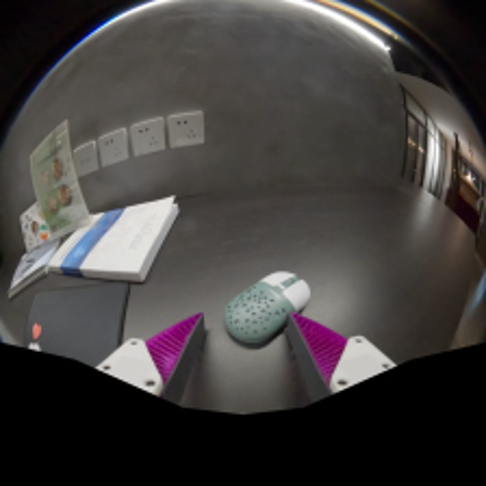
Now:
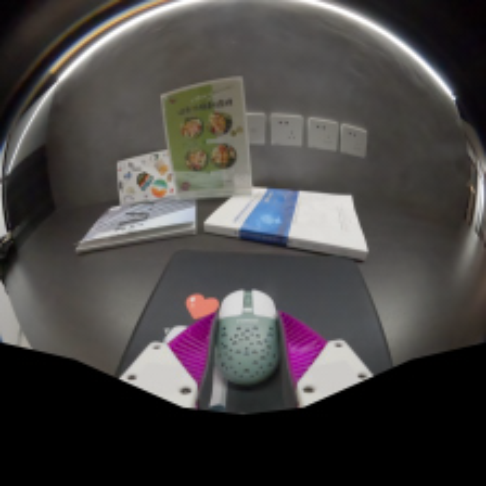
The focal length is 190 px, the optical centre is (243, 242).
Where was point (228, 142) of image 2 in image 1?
[64, 182]
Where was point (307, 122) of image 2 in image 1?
[130, 131]
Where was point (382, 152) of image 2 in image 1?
[232, 128]
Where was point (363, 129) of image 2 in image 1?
[197, 111]
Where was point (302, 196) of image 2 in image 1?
[126, 212]
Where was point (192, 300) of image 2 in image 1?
[35, 326]
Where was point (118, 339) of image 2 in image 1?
out of view
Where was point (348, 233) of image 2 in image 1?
[133, 251]
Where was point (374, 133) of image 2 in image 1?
[215, 110]
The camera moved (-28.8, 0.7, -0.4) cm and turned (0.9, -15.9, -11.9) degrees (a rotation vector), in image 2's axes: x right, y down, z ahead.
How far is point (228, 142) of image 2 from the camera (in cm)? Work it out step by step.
Same point in image 1: (64, 182)
Lens distortion: too large to triangulate
Depth by eye: about 40.5 cm
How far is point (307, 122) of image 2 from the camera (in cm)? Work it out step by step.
Same point in image 1: (130, 131)
Lens distortion: too large to triangulate
Depth by eye: about 41.6 cm
